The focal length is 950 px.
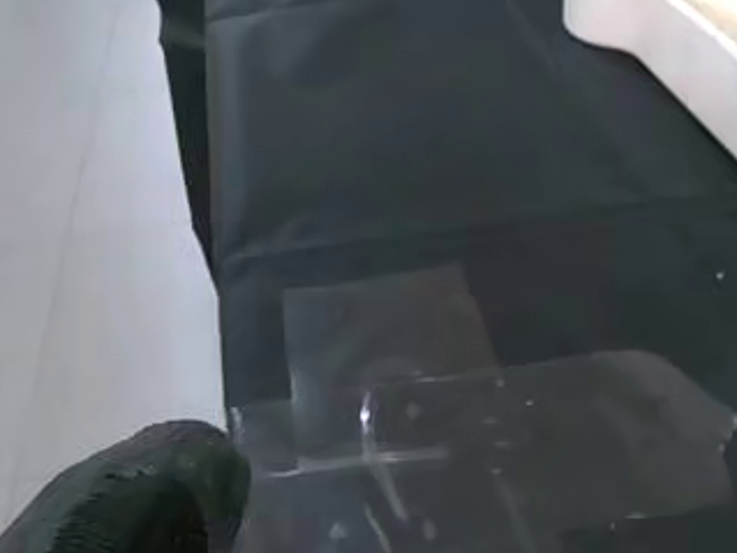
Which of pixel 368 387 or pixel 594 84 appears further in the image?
pixel 594 84

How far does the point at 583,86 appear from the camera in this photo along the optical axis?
1.232 ft

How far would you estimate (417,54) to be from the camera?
1.344 feet

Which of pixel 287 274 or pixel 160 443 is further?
pixel 287 274

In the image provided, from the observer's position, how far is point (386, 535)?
211 millimetres

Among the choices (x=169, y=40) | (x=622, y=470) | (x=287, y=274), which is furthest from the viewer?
(x=169, y=40)

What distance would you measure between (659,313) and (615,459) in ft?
0.191

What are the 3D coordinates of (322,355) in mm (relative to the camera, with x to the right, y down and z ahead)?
(-12, 22, 262)

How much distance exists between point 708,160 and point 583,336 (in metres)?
0.108

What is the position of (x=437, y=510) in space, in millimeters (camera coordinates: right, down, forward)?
(17, 54, 215)

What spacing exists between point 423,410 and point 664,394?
0.207 feet

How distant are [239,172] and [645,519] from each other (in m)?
0.199

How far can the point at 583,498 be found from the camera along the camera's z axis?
21.4 centimetres

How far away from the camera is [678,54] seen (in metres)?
0.331

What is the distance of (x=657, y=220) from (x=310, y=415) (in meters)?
0.133

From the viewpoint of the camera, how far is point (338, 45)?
1.384 ft

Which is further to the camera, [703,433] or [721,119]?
[721,119]

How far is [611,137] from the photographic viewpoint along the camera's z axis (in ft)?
1.124

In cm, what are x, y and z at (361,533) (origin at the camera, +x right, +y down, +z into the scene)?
(-0.1, 5.8, 21.3)

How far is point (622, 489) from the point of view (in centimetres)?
21.5

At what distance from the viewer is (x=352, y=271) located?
11.44 inches

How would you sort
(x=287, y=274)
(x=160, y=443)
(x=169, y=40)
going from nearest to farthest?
(x=160, y=443)
(x=287, y=274)
(x=169, y=40)
